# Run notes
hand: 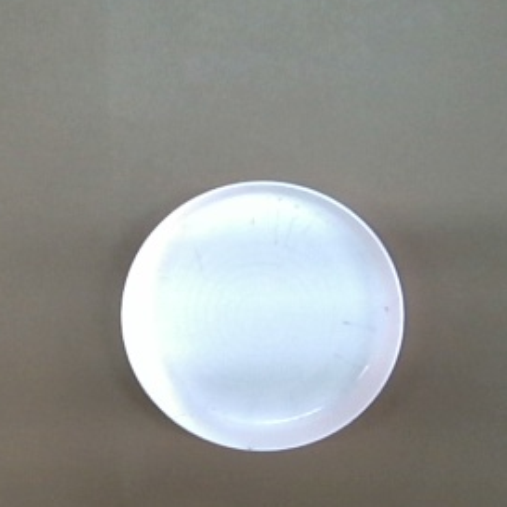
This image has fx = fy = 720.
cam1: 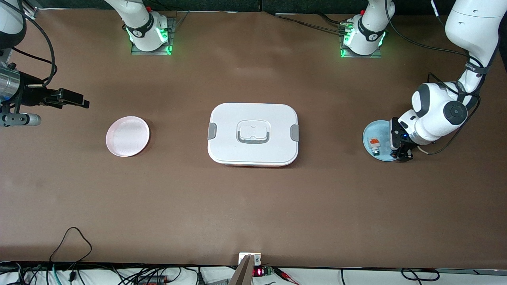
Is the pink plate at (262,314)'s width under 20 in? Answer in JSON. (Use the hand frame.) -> {"answer": true}
